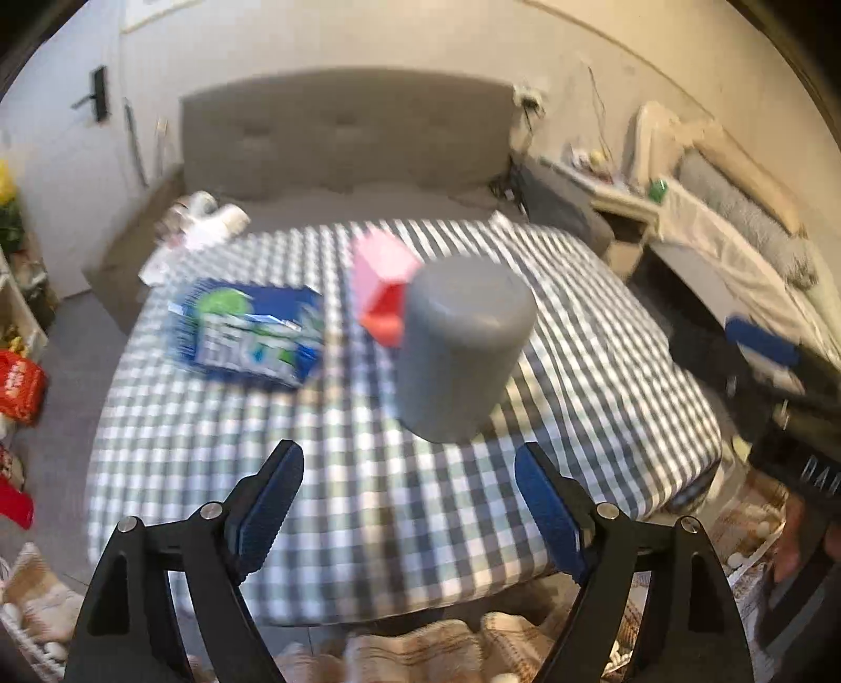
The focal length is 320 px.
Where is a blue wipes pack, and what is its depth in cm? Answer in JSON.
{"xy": [246, 331], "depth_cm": 17.8}
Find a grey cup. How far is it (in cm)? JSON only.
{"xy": [459, 347], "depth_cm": 14.1}
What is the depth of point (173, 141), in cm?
73.5
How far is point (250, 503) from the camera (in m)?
0.071
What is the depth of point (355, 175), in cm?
94.2
